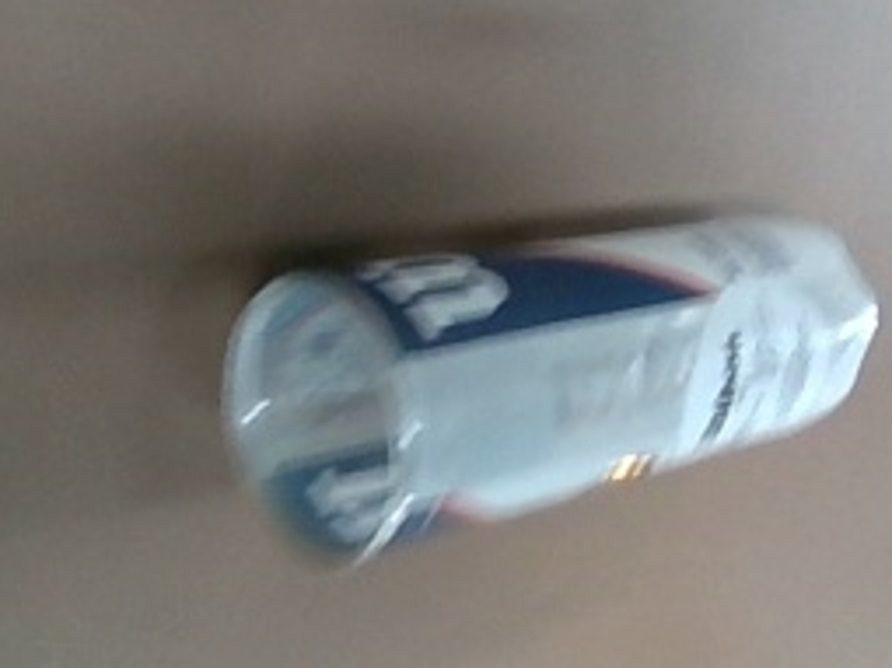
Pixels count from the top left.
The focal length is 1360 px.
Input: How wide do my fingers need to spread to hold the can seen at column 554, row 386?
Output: 69 mm
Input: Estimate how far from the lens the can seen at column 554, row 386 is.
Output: 353 mm
